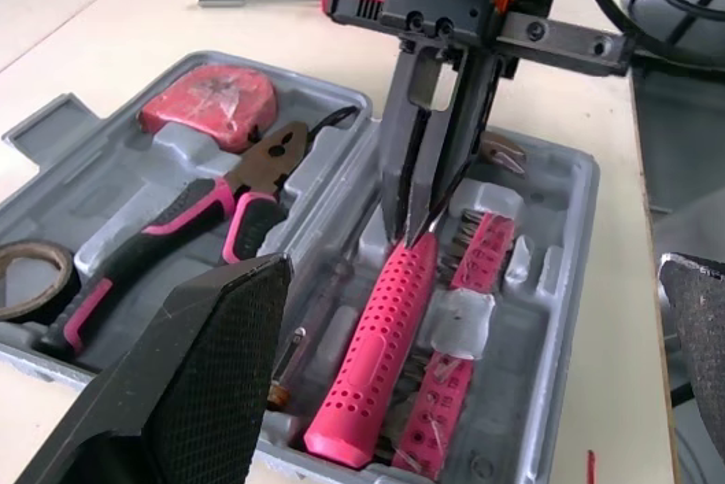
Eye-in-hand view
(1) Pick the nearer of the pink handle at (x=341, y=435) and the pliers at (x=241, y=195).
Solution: the pink handle
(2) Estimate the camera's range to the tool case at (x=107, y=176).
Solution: 0.254 m
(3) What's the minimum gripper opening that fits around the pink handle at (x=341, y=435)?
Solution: 0.020 m
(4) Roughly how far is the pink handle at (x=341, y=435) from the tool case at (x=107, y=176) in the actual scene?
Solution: 0.173 m
